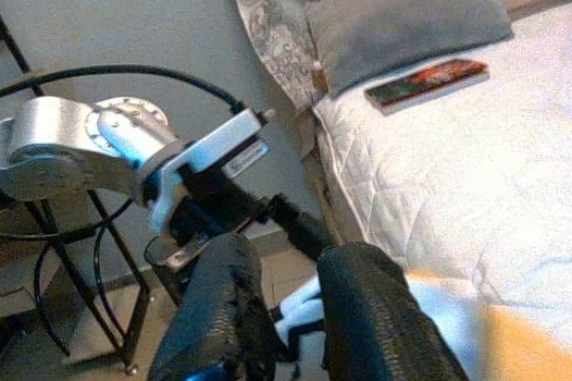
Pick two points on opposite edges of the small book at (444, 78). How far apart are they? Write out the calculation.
Real span ≈ 20.9 cm
Edges: (373, 103), (485, 64)
Span in the image = √((485 - 373)² + (103 - 64)²) = 119 px
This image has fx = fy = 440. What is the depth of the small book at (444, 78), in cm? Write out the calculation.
Distance from the camera = focal length × real span / span in the image = 440 × 20.9 / 119 = 77.3 cm
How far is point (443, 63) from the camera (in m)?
0.874
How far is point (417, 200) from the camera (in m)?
0.598
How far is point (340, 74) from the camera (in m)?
0.999
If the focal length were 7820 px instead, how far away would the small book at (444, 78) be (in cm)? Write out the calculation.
Distance from the camera = focal length × real span / span in the image = 7820 × 20.9 / 119 = 1373.4 cm
